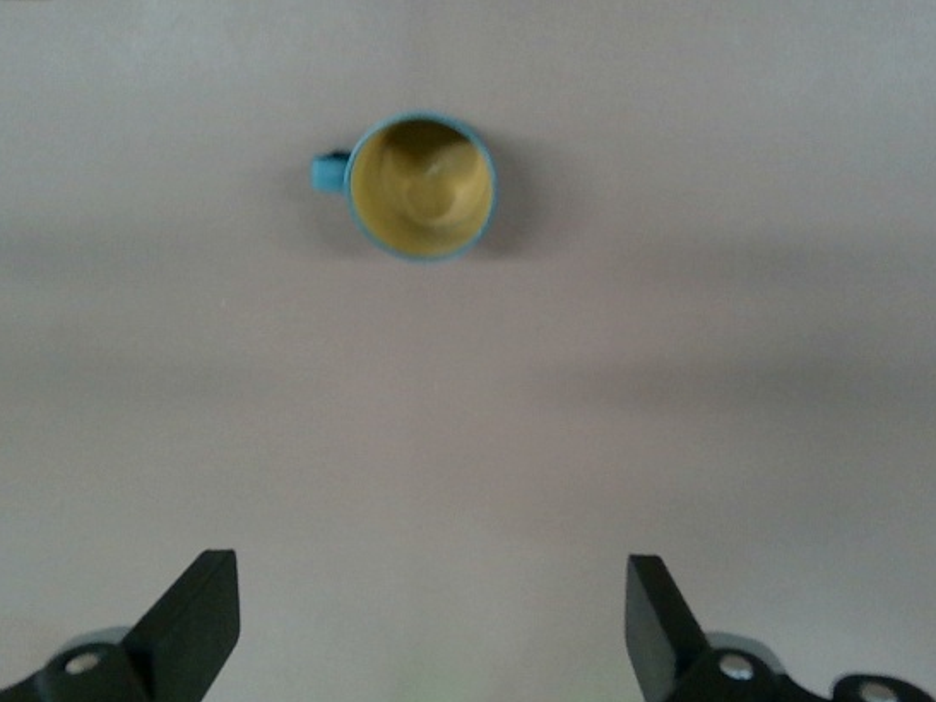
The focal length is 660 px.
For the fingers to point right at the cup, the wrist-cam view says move up.
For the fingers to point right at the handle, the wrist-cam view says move up.
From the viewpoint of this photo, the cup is 457 millimeters away.
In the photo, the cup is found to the left of the gripper.
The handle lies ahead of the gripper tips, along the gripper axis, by 229 millimeters.
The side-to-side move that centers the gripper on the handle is 75 millimeters left.
